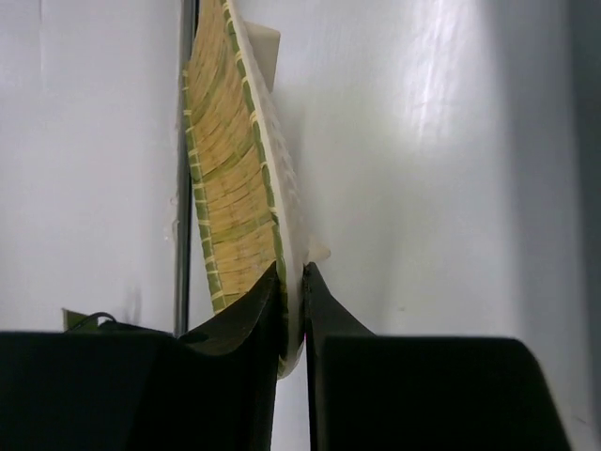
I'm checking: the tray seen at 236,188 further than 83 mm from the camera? yes
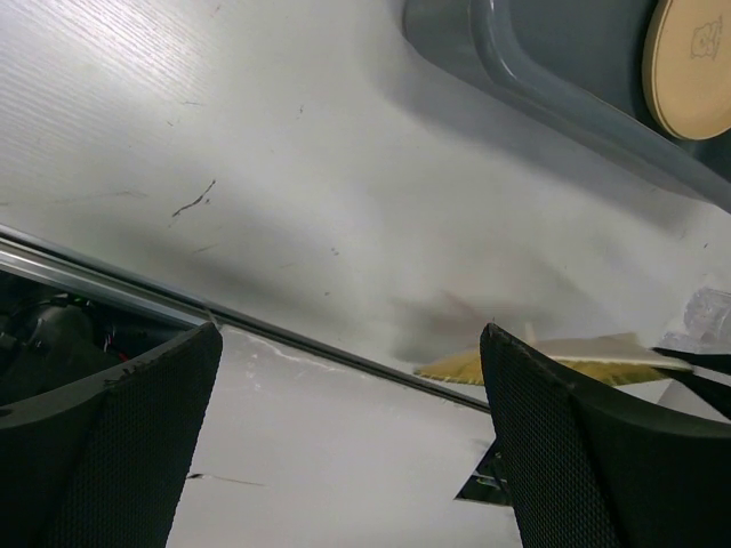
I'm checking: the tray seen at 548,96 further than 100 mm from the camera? yes
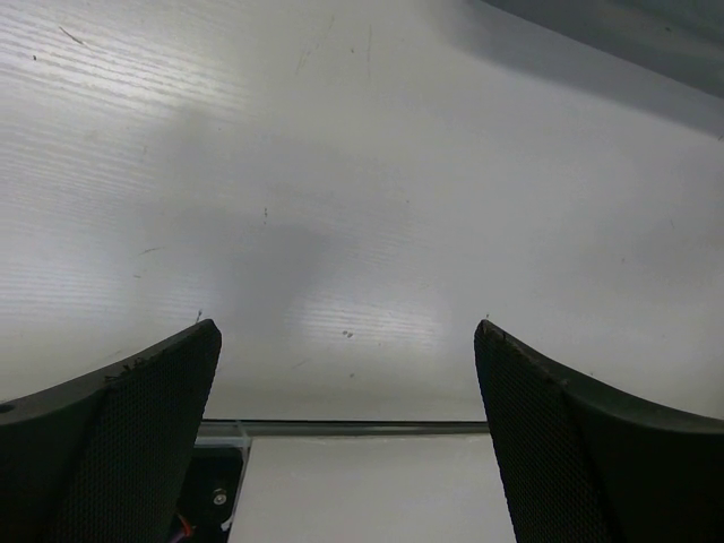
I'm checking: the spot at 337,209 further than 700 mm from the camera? no
